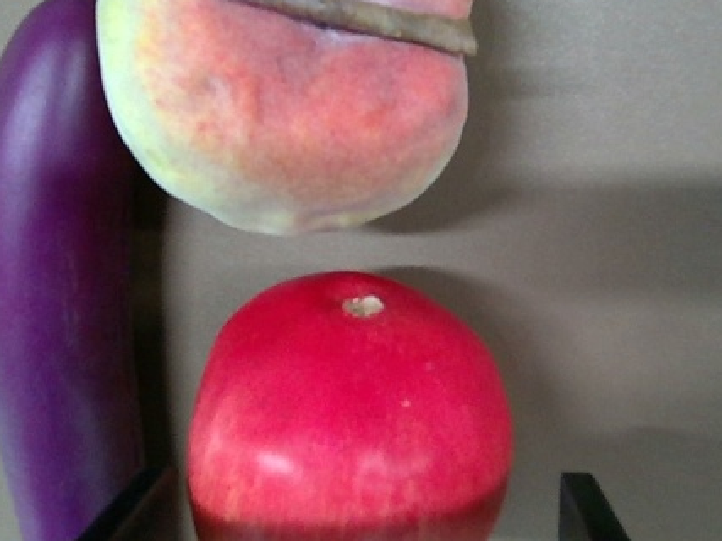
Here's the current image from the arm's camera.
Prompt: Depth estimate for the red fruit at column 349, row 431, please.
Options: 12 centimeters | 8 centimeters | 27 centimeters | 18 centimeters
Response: 12 centimeters

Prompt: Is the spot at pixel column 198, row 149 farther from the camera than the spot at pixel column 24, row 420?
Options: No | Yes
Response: No

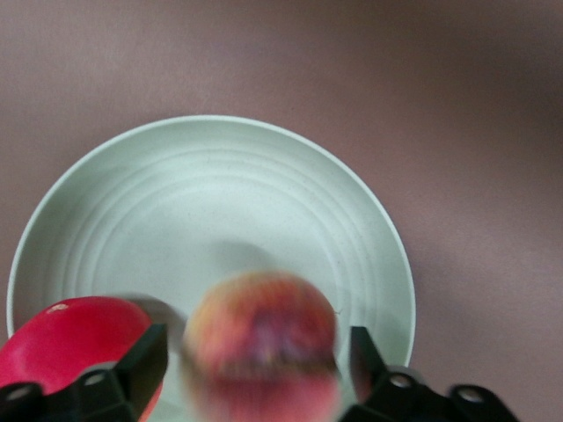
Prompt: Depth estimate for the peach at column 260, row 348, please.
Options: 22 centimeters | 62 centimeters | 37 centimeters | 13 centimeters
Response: 13 centimeters

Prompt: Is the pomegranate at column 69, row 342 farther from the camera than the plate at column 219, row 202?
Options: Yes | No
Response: No

